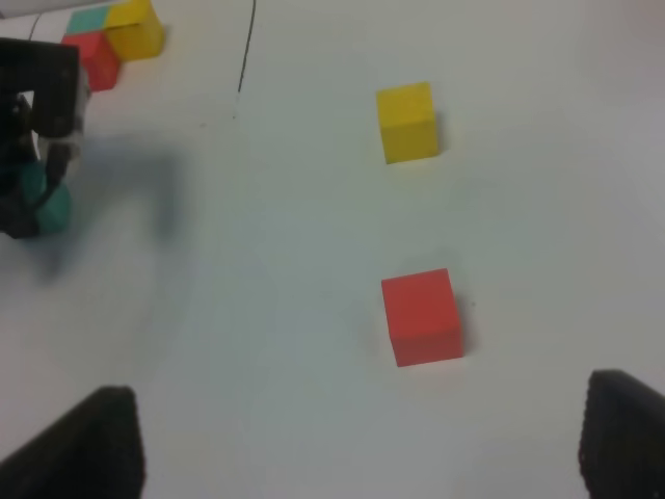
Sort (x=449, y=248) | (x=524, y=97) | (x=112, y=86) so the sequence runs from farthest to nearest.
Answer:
(x=112, y=86), (x=524, y=97), (x=449, y=248)

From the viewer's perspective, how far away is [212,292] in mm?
440

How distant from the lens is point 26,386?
416mm

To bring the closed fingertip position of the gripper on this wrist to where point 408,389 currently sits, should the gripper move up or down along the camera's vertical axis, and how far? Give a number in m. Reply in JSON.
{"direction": "down", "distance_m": 0.053}

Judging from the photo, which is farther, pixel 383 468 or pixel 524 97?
pixel 524 97

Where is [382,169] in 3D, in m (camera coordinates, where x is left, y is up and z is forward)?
(-0.037, 0.062, 0.488)

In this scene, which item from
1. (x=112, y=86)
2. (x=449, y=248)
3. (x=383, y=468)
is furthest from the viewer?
(x=112, y=86)

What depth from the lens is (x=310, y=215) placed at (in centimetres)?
47.0

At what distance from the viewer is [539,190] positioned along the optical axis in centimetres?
45.3

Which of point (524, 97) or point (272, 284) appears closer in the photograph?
point (272, 284)

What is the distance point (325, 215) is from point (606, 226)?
193 millimetres

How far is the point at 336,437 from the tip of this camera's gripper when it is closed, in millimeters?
257

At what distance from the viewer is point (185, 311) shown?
0.434 m

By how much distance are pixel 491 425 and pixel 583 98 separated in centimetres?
28.4

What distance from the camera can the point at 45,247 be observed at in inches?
19.22

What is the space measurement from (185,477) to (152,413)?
49 mm

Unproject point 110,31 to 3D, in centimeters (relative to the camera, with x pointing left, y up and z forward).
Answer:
(21.1, 20.5, 60.0)

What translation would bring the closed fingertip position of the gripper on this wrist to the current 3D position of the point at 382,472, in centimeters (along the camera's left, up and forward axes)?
(-2.4, -9.2, 22.9)

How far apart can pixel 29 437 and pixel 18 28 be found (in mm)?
493

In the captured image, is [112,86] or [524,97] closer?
[524,97]

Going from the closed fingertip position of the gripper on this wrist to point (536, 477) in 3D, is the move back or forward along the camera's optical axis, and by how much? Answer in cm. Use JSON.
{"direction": "forward", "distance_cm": 21.6}

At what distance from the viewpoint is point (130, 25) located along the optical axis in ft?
1.959

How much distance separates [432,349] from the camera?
0.374 meters

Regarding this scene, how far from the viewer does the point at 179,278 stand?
452 mm

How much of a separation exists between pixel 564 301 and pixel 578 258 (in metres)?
0.036

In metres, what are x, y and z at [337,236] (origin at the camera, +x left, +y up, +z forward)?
(-0.002, 0.010, 0.454)

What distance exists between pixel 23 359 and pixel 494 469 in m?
0.309
